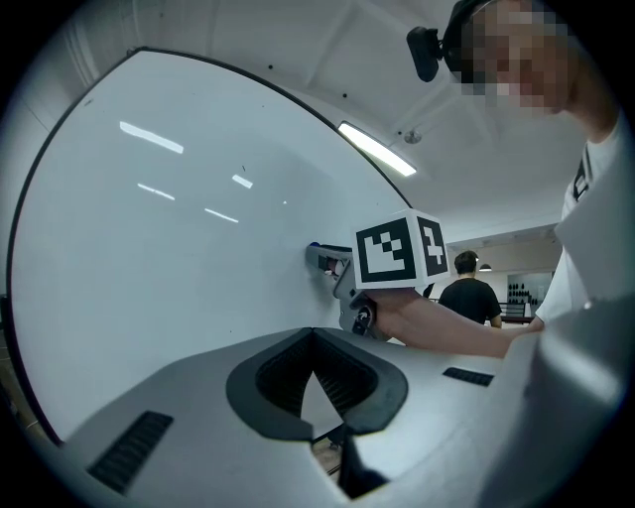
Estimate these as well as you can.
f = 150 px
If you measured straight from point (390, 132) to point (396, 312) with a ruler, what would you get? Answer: 2.841m
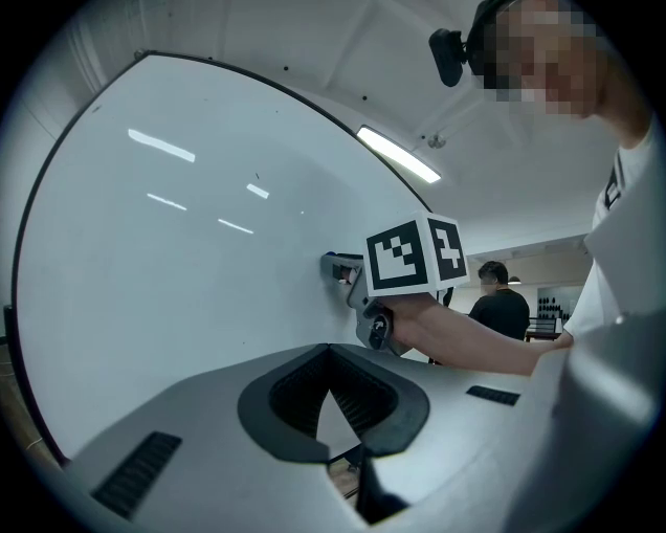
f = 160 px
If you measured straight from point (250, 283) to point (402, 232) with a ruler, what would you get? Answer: 0.196m
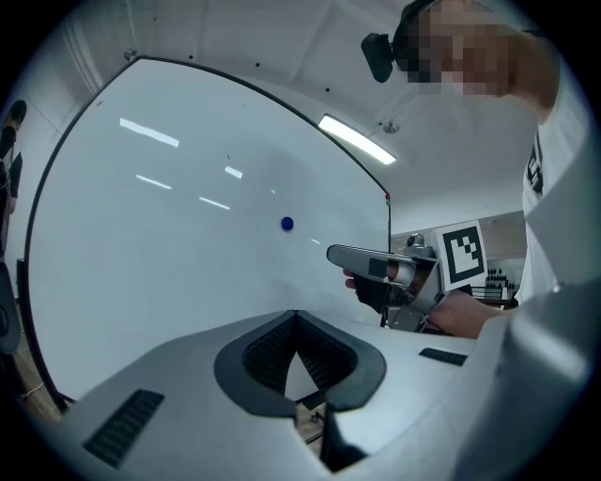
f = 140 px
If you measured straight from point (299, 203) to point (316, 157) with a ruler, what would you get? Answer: 0.179m
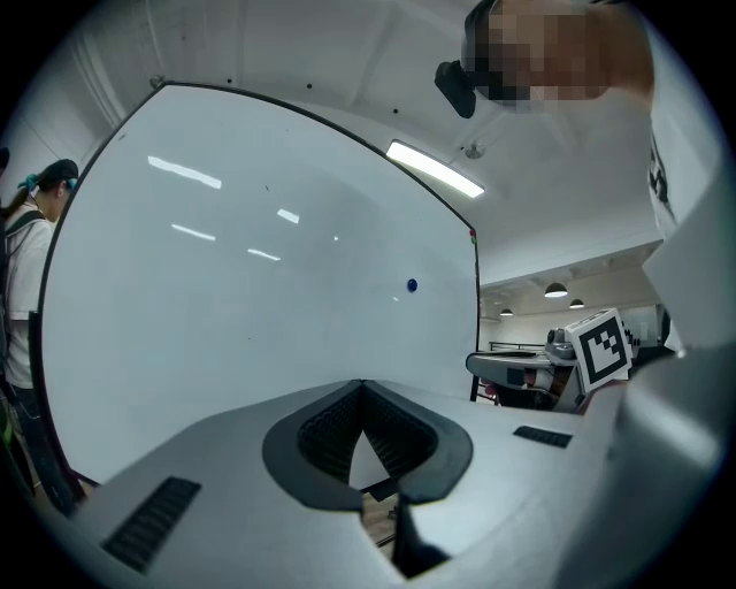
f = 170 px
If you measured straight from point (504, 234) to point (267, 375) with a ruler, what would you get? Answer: 3.691m
